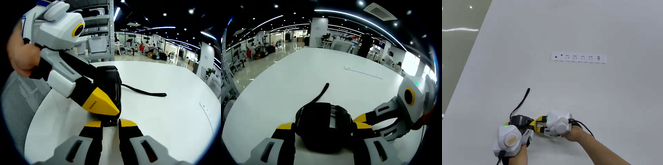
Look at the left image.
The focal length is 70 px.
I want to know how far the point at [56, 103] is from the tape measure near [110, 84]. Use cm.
17.4 cm

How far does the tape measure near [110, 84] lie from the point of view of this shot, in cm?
10.5 cm

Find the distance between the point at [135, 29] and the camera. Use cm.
447.2 cm

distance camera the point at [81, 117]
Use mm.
135 mm

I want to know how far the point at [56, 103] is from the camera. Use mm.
160 mm

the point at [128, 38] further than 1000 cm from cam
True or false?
false

